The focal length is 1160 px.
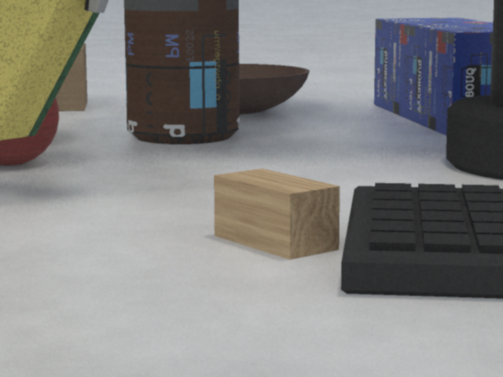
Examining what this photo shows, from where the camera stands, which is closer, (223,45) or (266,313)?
(266,313)

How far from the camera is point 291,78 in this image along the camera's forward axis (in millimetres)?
854

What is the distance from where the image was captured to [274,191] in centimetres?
45.4

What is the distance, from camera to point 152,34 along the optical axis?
2.350ft

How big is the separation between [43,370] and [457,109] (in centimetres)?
36.3

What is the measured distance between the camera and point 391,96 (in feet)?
2.884

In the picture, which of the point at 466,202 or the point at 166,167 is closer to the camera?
the point at 466,202

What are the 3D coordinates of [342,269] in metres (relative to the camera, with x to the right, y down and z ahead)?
(0.031, 0.028, 0.402)

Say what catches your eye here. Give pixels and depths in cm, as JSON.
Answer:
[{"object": "block", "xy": [277, 213], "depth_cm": 45.4}]

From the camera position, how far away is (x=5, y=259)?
45.3 cm

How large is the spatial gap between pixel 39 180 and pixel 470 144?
0.754 feet

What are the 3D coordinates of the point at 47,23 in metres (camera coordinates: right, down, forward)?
(-0.093, -0.075, 0.529)

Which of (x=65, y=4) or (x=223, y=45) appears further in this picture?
(x=223, y=45)

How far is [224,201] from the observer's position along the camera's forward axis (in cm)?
48.2

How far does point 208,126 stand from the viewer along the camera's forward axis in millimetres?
728

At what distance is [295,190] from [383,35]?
461 mm

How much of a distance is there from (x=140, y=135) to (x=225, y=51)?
0.076 meters

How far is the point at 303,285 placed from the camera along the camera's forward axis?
1.365ft
